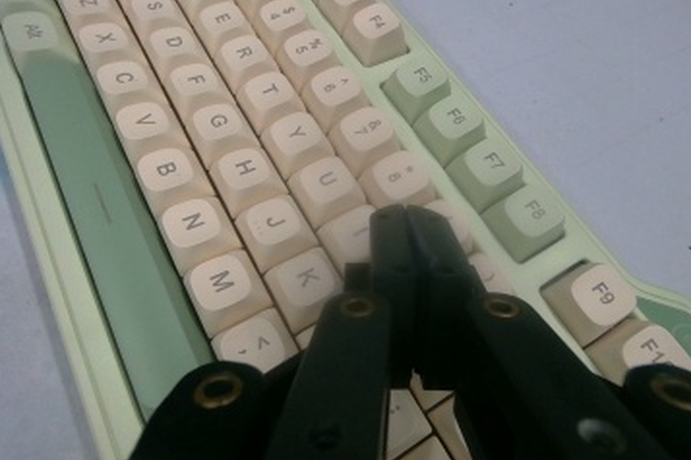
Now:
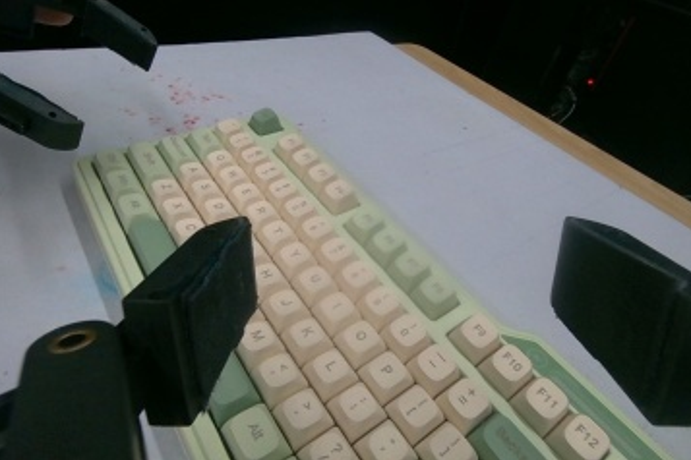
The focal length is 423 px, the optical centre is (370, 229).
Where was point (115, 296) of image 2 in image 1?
[24, 184]
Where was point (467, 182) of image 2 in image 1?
[569, 23]
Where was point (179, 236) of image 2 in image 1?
[105, 93]
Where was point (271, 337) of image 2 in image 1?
[247, 284]
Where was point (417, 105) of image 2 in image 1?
out of view
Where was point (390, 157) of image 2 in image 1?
out of view
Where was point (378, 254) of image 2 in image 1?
[435, 138]
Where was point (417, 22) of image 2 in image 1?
out of view
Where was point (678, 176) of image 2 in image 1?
out of view
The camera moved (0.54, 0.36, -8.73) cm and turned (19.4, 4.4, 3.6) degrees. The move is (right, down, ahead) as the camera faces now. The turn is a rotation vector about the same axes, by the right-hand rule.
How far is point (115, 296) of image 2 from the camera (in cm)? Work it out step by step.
Same point in image 1: (24, 184)
Lens distortion: small
With the camera's turn undone = (24, 184) rotated by (-19.4, -4.4, -3.6) degrees = (-44, 357)
Shift in x = -44 - 115 = -159 px
Pixels from centre = -44 - 370 = -414 px
Depth = (focal length × move right - pixels from centre × move ahead) / shift = (423 × 0.54 - (-414) × (-8.73)) / (-159) = (228.42 - 3614.22) / (-159) = -3385.8 / (-159) = 21.3 cm
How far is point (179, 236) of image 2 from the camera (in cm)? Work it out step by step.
Same point in image 1: (105, 93)
Lens distortion: small
With the camera's turn undone = (105, 93) rotated by (-19.4, -4.4, -3.6) degrees = (67, 255)
Shift in x = 67 - 179 = -112 px
Pixels from centre = 67 - 370 = -303 px
Depth = (focal length × move right - pixels from centre × move ahead) / shift = (423 × 0.54 - (-303) × (-8.73)) / (-112) = (228.42 - 2645.19) / (-112) = -2416.77 / (-112) = 21.6 cm
